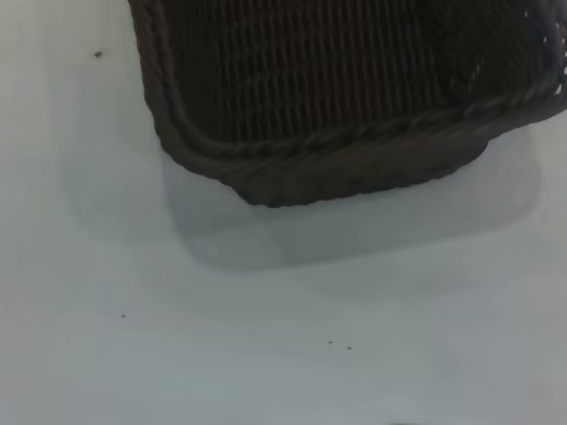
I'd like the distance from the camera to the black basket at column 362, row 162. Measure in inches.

Estimated at 15.9 in.

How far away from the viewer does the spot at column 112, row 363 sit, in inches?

Maybe 17.5 in.

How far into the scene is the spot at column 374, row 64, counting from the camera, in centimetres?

53.2 cm or so.

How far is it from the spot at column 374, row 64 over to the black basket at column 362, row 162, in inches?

They're about 5.7 in apart.

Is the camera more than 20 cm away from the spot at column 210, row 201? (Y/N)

Y

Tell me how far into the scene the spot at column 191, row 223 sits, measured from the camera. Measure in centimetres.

48.6 cm or so.

